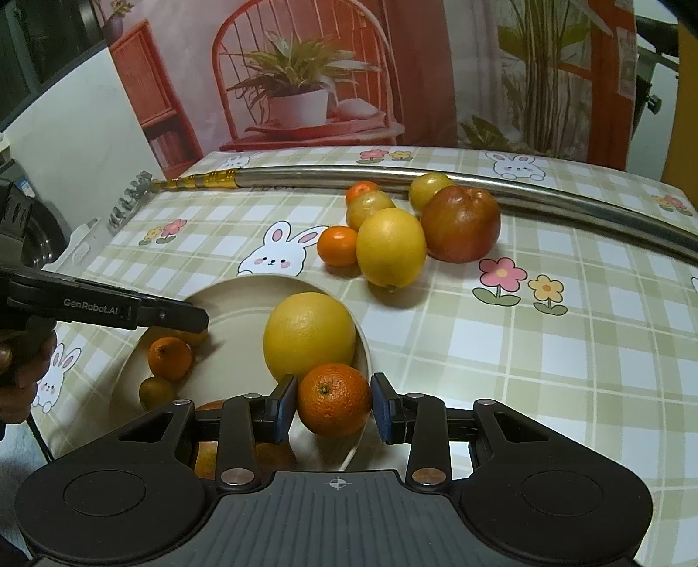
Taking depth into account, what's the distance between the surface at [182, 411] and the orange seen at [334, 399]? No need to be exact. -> 0.06 metres
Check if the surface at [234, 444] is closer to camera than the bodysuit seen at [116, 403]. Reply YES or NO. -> I'd need a view that shows the bodysuit, and this one doesn't.
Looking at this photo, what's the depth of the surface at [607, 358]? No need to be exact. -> 0.18 metres
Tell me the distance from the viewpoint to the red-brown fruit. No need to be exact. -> 0.24 metres
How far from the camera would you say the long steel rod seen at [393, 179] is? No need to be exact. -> 0.35 metres
